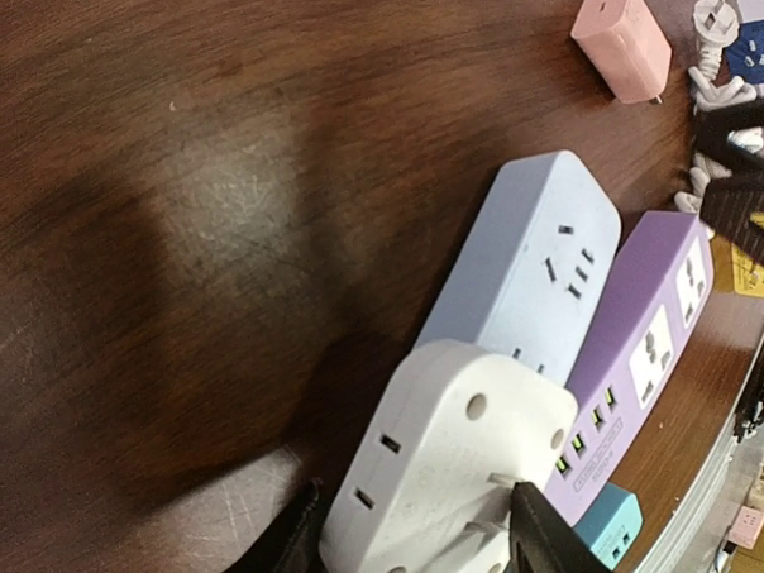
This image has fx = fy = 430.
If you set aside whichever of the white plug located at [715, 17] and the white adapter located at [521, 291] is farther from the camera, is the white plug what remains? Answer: No
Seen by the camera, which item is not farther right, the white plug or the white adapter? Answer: The white adapter
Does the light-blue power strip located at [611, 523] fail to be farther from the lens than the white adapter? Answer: No
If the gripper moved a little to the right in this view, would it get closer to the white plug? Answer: Yes
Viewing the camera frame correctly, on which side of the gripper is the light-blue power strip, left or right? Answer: Right
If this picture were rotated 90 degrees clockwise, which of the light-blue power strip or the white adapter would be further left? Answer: The light-blue power strip
